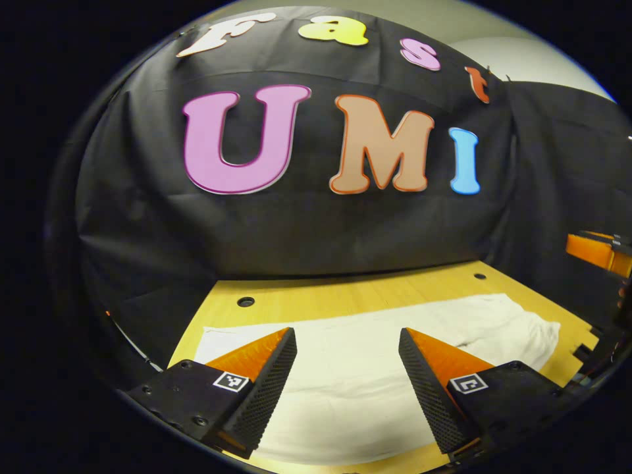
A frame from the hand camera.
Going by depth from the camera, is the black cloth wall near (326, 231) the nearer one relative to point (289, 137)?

no

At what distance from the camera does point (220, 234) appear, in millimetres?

536 mm

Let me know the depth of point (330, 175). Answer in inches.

20.0 in

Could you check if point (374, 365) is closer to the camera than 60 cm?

yes

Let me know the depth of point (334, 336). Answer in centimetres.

39.8 cm

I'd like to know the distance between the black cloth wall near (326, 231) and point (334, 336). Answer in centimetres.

30.9 cm

